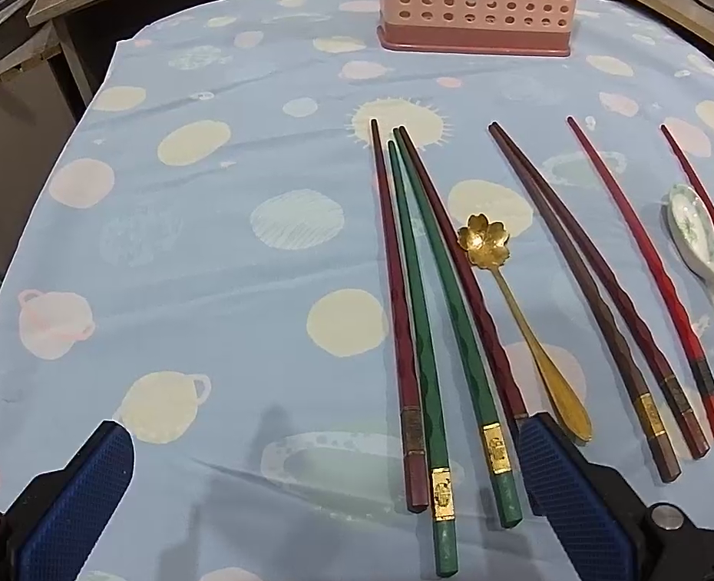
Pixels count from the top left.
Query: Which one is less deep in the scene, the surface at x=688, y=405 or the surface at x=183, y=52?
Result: the surface at x=688, y=405
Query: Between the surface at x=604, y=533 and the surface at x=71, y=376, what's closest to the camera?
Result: the surface at x=604, y=533
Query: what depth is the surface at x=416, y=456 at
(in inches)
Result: 6.5 inches
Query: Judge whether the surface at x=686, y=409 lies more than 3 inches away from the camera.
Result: yes
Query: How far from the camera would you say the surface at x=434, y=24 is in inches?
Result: 14.2 inches
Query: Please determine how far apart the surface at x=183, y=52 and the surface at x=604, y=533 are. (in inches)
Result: 18.9 inches
